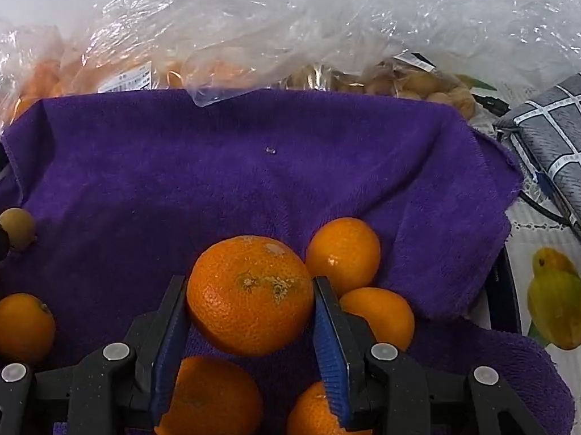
### Judging by the image, how wide do you think the large orange is? Give it in mm. A rough figure will do. Answer in JSON.
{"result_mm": 38}

